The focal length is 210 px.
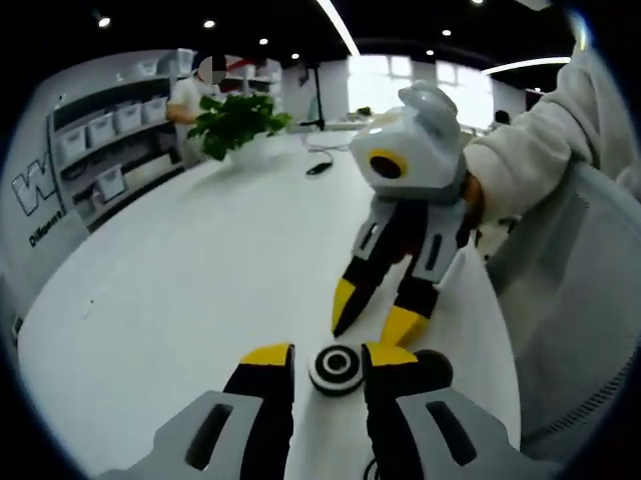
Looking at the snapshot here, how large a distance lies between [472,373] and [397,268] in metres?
0.146

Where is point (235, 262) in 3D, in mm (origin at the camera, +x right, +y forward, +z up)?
(-119, 265, -23)

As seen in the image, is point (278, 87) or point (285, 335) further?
point (278, 87)

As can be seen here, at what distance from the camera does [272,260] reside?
264mm

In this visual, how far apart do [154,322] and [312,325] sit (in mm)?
191

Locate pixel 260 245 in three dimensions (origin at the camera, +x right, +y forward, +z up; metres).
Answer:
(-0.091, 0.294, 0.000)

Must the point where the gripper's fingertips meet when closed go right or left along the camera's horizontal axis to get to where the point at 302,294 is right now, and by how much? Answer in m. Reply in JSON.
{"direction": "left", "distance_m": 0.026}

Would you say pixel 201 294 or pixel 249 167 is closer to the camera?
pixel 201 294

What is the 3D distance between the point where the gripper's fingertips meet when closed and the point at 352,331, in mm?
65

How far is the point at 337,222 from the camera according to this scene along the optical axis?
33.2 cm

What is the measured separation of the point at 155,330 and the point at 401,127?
298mm

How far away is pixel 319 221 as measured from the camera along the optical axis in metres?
0.339

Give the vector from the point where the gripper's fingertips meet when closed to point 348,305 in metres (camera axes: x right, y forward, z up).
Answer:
(0.015, 0.052, 0.009)

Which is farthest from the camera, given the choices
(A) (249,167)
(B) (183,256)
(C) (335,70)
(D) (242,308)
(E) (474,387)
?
(C) (335,70)

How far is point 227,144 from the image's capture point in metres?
0.581

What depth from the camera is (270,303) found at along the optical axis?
207 millimetres

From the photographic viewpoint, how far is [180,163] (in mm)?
1906

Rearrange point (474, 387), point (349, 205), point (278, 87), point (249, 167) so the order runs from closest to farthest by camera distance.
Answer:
point (474, 387), point (349, 205), point (249, 167), point (278, 87)

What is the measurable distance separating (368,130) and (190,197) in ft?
1.941

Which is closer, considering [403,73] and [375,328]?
[375,328]

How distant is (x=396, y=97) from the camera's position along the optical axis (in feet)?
12.590

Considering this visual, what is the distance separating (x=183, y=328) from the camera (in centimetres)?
17.7

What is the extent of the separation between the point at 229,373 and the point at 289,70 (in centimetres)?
532.7

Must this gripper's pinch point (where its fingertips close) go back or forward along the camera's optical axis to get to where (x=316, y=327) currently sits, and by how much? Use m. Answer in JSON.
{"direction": "forward", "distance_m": 0.066}

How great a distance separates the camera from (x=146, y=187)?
163.4 centimetres

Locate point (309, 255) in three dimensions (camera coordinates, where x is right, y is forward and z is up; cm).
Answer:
(-1.9, 26.8, -1.3)

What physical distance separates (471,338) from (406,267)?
4.48 inches
